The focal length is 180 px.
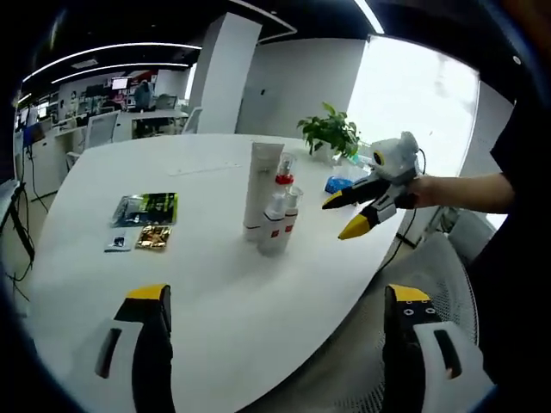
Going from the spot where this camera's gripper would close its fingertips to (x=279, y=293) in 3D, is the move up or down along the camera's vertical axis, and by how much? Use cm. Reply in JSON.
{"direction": "down", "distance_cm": 8.6}

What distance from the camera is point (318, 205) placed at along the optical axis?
21.86 inches

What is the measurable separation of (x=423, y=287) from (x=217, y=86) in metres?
3.165

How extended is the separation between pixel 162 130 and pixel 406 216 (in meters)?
4.273

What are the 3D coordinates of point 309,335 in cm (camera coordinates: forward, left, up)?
(20.6, -4.3, -18.2)

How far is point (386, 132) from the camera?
6.470 feet

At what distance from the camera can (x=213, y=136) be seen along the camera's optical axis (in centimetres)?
104.7

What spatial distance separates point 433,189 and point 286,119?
3.153 meters

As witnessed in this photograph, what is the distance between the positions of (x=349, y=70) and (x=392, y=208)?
2813 millimetres

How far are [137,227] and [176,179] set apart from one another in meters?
0.236

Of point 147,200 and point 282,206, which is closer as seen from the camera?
point 282,206

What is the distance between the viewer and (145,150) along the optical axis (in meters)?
0.633

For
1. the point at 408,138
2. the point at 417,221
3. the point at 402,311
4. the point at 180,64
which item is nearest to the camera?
the point at 402,311

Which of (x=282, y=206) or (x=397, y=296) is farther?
(x=282, y=206)

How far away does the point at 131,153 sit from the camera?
1.890 ft

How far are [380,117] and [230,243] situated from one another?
8.287ft

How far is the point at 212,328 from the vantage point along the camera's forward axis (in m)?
0.186

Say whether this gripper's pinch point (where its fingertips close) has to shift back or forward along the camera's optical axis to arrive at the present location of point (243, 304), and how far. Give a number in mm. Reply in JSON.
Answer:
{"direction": "forward", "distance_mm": 107}

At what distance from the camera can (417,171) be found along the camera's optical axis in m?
0.235

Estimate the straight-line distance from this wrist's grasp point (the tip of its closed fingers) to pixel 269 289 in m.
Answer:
0.163

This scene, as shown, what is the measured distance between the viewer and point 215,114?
2.591 metres

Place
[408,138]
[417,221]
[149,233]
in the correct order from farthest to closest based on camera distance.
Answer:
[417,221] > [149,233] > [408,138]

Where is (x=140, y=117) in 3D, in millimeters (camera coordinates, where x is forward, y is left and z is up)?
(1574, 1724, 1109)

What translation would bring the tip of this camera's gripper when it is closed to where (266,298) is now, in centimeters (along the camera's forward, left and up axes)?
(12.4, 1.7, -8.9)

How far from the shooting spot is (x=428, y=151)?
5.353 feet

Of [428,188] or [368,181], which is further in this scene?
[368,181]

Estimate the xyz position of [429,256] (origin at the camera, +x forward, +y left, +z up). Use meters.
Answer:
(0.237, -0.272, -0.091)
